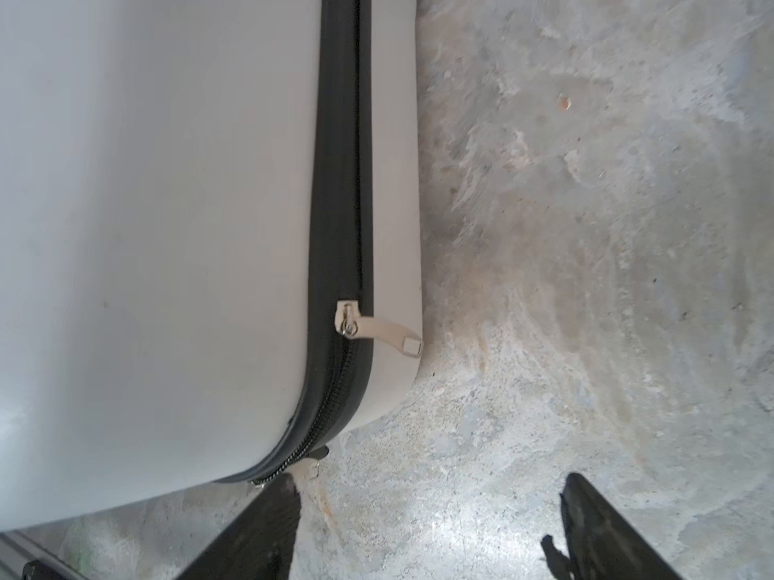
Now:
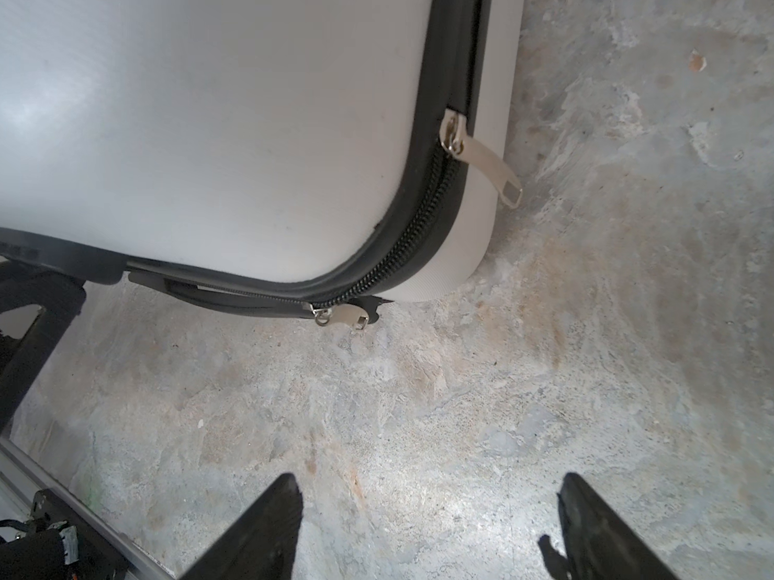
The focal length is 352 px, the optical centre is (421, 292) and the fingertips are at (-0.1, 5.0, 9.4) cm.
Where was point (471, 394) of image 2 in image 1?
[416, 405]
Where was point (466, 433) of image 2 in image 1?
[415, 441]
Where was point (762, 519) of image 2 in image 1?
[654, 477]
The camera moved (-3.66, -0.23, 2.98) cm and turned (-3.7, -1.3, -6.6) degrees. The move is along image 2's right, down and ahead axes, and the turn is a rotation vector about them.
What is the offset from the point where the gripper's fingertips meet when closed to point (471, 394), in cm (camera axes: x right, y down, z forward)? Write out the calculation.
In image 1: (416, 405)
Lens distortion: small
Corrected for the turn = (416, 405) rotated by (3.7, 1.3, 6.6) degrees = (413, 380)
Parallax in x = 413 − 471 = -58 px
Pixels from centre = 413 − 421 = -8 px
Depth = (focal length × move right − pixels from centre × move ahead) ÷ parallax = (352 × (-3.66) − (-8) × 2.98) ÷ (-58) = (-1288.32 − (-23.84)) ÷ (-58) = -1264.48 ÷ (-58) = 21.8 cm
Right of the camera ≈ 3.1 cm
Down from the camera ≈ 5.9 cm
From the fingertips = (right, down, depth) − fingertips = (3.1, 5.9, 21.8) − (-0.1, 5.0, 9.4) = (3.2, 0.9, 12.4) cm
If I closed now, would that point be between the fingertips? no
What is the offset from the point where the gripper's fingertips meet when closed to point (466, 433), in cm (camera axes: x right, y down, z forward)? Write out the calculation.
In image 1: (415, 441)
Lens distortion: small
Corrected for the turn = (415, 441) rotated by (3.7, 1.3, 6.6) degrees = (408, 414)
Parallax in x = 408 − 466 = -58 px
Pixels from centre = 408 − 421 = -13 px
Depth = (focal length × move right − pixels from centre × move ahead) ÷ parallax = (352 × (-3.66) − (-13) × 2.98) ÷ (-58) = (-1288.32 − (-38.74)) ÷ (-58) = -1249.58 ÷ (-58) = 21.5 cm
Right of the camera ≈ 2.8 cm
Down from the camera ≈ 8.1 cm
From the fingertips = (right, down, depth) − fingertips = (2.8, 8.1, 21.5) − (-0.1, 5.0, 9.4) = (2.9, 3.1, 12.1) cm
If I closed now, would that point be between the fingertips? no
